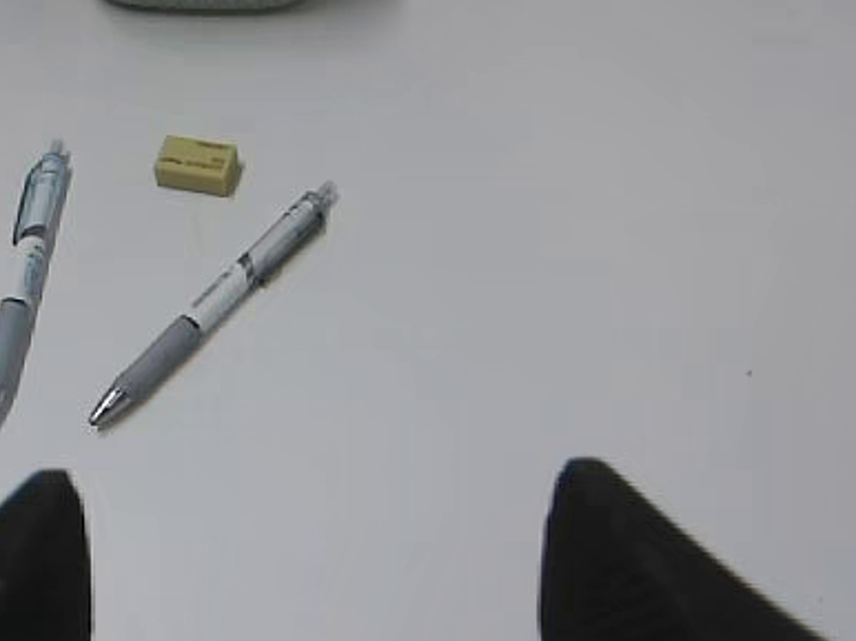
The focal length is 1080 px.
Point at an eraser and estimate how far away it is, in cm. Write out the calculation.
Pixel: (196, 165)
Edge pixels: (159, 159), (237, 172)
Size in the image = sqrt((237 - 159)^2 + (172 - 159)^2) = 79 px
Physical size ≈ 3.5 cm
Depth = focal length * physical size / size in the image = 1080 * 3.5 / 79 = 47.8 cm
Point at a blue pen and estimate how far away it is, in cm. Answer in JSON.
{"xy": [47, 185], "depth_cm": 45.8}
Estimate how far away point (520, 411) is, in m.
0.40
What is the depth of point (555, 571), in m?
0.11
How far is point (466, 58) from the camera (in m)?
0.52
